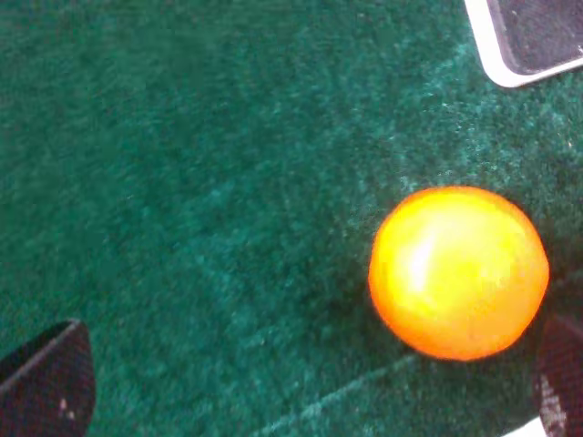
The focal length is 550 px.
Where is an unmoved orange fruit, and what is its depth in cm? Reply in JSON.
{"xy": [457, 271], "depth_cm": 22.3}
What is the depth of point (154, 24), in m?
0.261
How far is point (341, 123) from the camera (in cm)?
26.9
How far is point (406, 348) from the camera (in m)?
0.280
